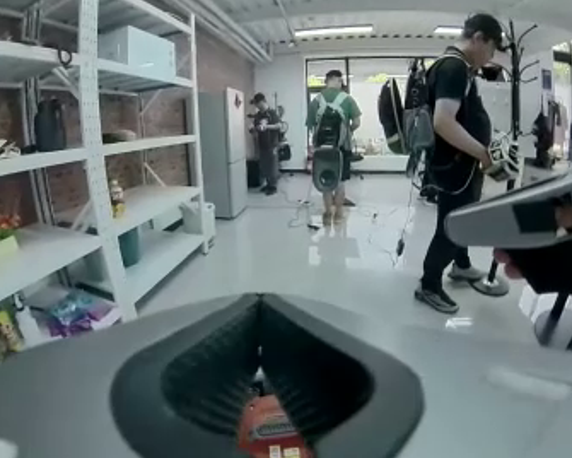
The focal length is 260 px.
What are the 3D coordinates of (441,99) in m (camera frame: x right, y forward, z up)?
(0.704, 0.974, 0.541)

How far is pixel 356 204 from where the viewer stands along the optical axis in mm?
3331

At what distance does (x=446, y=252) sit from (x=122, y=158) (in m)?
2.33

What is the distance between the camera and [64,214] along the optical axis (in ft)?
4.15

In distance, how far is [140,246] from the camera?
5.849ft

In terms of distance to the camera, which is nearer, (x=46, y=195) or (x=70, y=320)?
(x=70, y=320)

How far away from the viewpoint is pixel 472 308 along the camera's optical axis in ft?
4.53

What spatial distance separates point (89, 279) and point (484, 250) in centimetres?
293.6

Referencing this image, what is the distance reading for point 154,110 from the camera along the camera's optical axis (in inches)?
80.52

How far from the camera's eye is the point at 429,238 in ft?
7.53

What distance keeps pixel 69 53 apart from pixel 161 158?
168.1cm

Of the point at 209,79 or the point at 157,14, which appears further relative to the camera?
the point at 209,79

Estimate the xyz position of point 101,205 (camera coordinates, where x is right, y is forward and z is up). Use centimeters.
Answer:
(-81.4, 98.6, 7.6)

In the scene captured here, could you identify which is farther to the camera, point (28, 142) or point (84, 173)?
point (84, 173)

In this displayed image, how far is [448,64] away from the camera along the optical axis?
0.92 metres

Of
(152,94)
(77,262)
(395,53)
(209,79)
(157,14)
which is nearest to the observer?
(157,14)

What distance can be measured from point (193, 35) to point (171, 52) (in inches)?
11.25

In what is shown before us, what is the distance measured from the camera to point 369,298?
1580 millimetres

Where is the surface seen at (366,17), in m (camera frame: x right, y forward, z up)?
(1.368, 3.208, 3.270)

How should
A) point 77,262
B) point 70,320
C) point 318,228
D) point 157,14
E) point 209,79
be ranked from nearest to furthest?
point 70,320 < point 157,14 < point 77,262 < point 318,228 < point 209,79

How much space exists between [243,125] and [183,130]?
68.9 cm

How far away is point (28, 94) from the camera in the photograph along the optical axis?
0.87m

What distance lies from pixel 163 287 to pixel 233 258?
590 mm
